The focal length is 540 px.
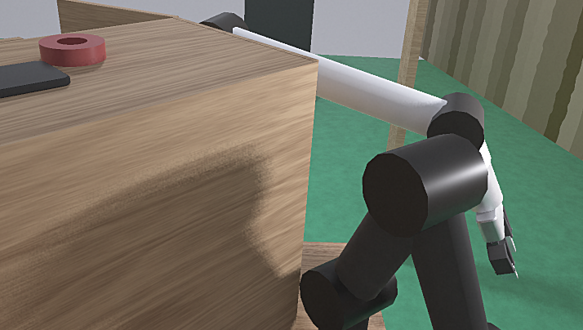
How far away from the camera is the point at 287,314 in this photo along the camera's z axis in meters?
0.818

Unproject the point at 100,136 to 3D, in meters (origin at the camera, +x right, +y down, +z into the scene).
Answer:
(-0.164, -0.025, 0.467)

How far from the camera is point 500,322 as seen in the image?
207.8cm

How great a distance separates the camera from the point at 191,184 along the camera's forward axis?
569 mm

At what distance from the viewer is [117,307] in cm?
55.1

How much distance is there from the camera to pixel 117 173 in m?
0.493

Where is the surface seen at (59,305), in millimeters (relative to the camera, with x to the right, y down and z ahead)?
(-213, 129, 495)

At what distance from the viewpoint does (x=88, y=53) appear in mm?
586

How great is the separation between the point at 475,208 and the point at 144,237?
510 mm

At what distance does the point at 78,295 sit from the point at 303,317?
511 mm

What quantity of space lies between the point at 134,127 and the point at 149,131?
1.8 centimetres

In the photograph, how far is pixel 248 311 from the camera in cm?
73.5

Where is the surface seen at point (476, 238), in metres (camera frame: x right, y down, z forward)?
(0.881, 0.353, 2.585)

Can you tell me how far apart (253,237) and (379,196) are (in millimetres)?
185

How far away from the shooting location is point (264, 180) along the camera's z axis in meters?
0.662

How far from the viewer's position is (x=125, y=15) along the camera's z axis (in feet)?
2.802
